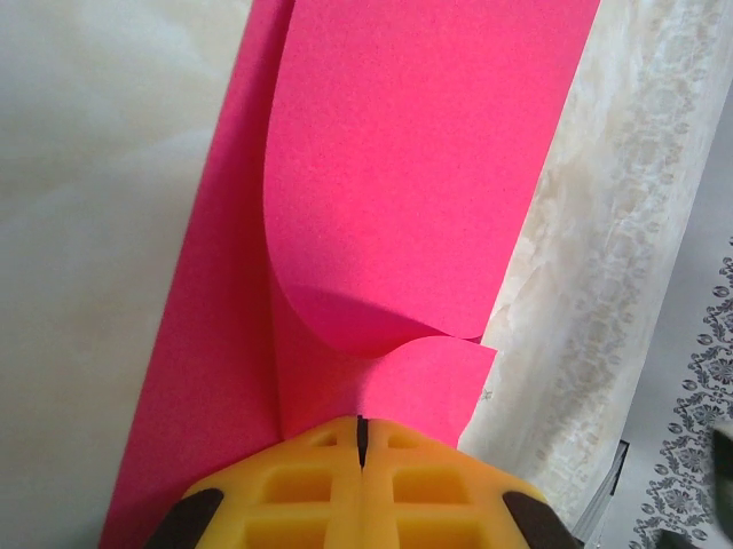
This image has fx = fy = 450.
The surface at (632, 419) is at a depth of 58 cm.
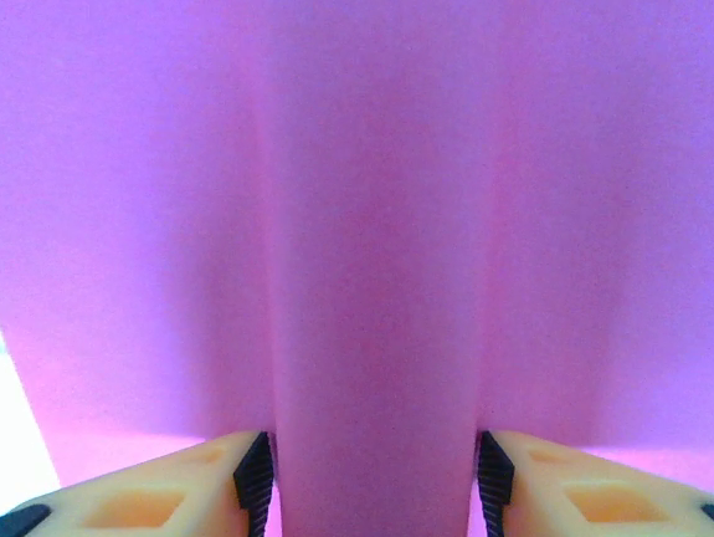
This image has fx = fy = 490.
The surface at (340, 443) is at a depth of 8 cm.
